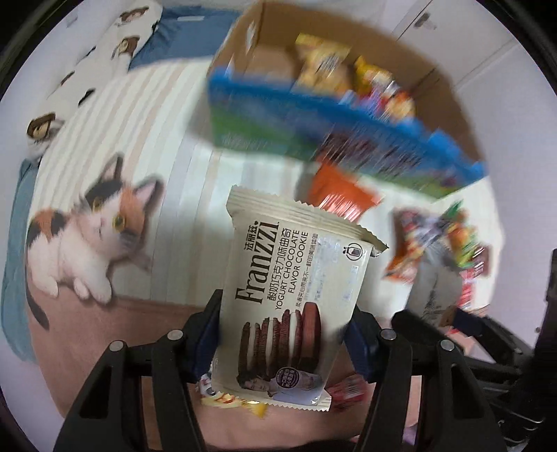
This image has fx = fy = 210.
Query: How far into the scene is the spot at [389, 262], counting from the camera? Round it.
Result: 22 cm
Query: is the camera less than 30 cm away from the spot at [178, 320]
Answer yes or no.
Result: Yes
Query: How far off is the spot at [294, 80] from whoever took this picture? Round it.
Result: 24 cm
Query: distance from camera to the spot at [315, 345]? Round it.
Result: 9 cm
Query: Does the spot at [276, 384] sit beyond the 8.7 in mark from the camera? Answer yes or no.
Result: No
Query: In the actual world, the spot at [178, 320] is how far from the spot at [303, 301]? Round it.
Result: 14 cm
